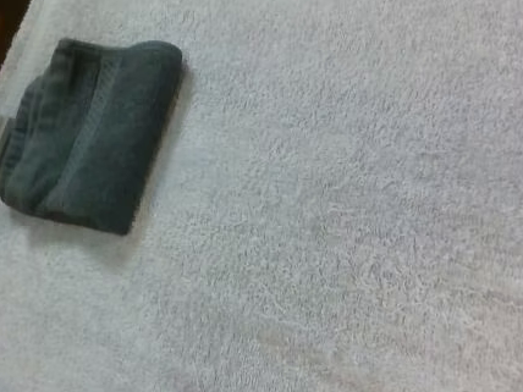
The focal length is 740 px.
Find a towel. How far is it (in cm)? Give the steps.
Pixel: (91, 120)
Edges: (58, 220), (114, 49)
Apparent size = sqrt((114 - 58)**2 + (220 - 49)**2) = 180 px
Physical size ~ 14.3 cm
Distance from the camera = focal length * physical size / apparent size = 740 * 14.3 / 180 = 58.8 cm
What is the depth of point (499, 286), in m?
0.39
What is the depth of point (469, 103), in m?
0.43
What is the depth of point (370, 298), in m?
0.43
